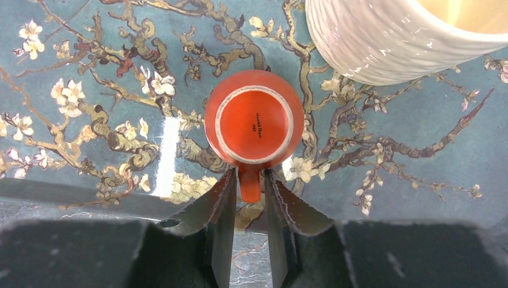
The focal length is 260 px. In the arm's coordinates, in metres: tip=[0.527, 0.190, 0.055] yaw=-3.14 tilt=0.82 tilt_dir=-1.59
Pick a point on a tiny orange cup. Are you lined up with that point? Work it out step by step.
Tiny orange cup: pixel (254, 123)
Where the gripper would land if it went straight down: (249, 173)
Error right in the picture ≈ 0.001 m
Error up in the picture ≈ 0.028 m
Picture right, in the arm's axes = (cos(yaw), sin(yaw)) = (cos(-3.14), sin(-3.14)) = (-1.000, -0.002)
Picture up, in the arm's axes = (-sin(yaw), cos(yaw)) = (0.002, -1.000)
Move = error right × picture right + error up × picture up = 0.001 × (-1.000, -0.002) + 0.028 × (0.002, -1.000) = (-0.001, -0.028) m
Goal = tip + move = (0.527, 0.190) + (-0.001, -0.028) = (0.526, 0.162) m
Distance to move = √((-0.001)² + (-0.028)²) = 0.028 m
Lined up (within 0.02 m)? 0.028 ≥ 0.02, so no
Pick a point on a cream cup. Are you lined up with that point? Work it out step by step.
Cream cup: pixel (383, 42)
Where the gripper would land if it went straight down: (249, 173)
Error right in the picture ≈ 0.058 m
Error up in the picture ≈ 0.064 m
Picture right, in the arm's axes = (cos(yaw), sin(yaw)) = (cos(-3.14), sin(-3.14)) = (-1.000, -0.002)
Picture up, in the arm's axes = (-sin(yaw), cos(yaw)) = (0.002, -1.000)
Move = error right × picture right + error up × picture up = 0.058 × (-1.000, -0.002) + 0.064 × (0.002, -1.000) = (-0.058, -0.064) m
Goal = tip + move = (0.527, 0.190) + (-0.058, -0.064) = (0.469, 0.126) m
Distance to move = √((-0.058)² + (-0.064)²) = 0.086 m
Lined up (within 0.02 m)? 0.086 ≥ 0.02, so no
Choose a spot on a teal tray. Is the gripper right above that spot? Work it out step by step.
Teal tray: pixel (78, 120)
Where the gripper would land if it went straight down: (249, 173)
Error right in the picture ≈ -0.121 m
Error up in the picture ≈ 0.031 m
Picture right, in the arm's axes = (cos(yaw), sin(yaw)) = (cos(-3.14), sin(-3.14)) = (-1.000, -0.002)
Picture up, in the arm's axes = (-sin(yaw), cos(yaw)) = (0.002, -1.000)
Move = error right × picture right + error up × picture up = -0.121 × (-1.000, -0.002) + 0.031 × (0.002, -1.000) = (0.121, -0.031) m
Goal = tip + move = (0.527, 0.190) + (0.121, -0.031) = (0.648, 0.159) m
Distance to move = √(0.121² + (-0.031)²) = 0.125 m
Lined up (within 0.02 m)? 0.125 ≥ 0.02, so no
